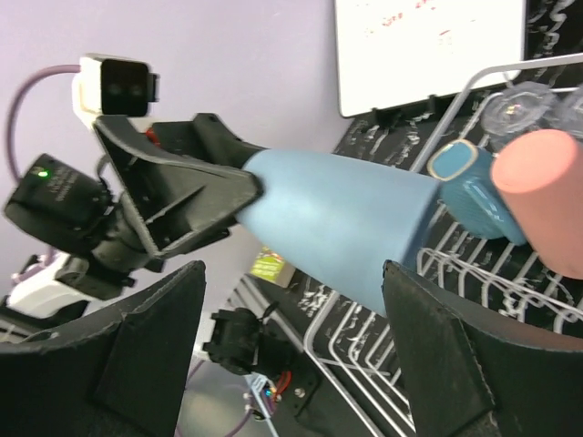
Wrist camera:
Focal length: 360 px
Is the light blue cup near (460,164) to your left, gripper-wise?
No.
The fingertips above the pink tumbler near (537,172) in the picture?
No.
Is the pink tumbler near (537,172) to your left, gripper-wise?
No.
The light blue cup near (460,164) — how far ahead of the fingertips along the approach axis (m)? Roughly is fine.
0.20 m.
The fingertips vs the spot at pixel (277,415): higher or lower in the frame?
Higher.
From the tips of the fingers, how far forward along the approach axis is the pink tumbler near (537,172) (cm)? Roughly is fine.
12 cm.
